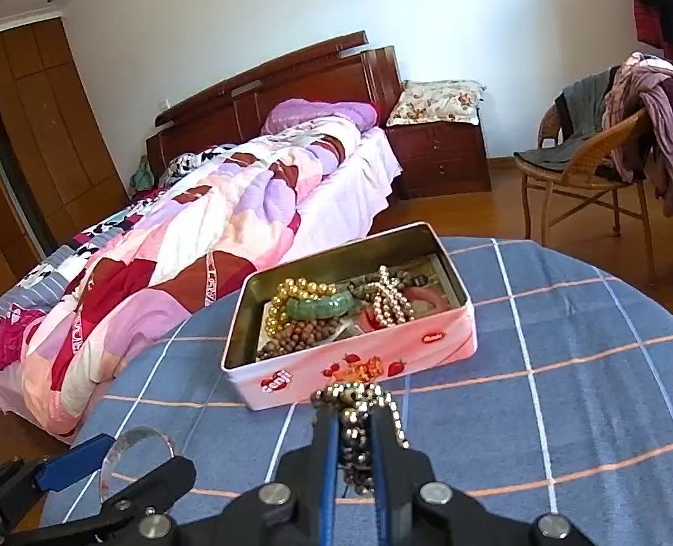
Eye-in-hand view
- depth of pixel 469,284
I need it in feet.
= 1.2
- Which sits further from the lens, pixel 92,343 or pixel 443,169?
= pixel 443,169
- Looking at this photo, would you say pixel 281,45 is nearer to the camera than pixel 591,50?
= no
- Is pixel 456,56 further back in the scene than pixel 52,461?
= yes
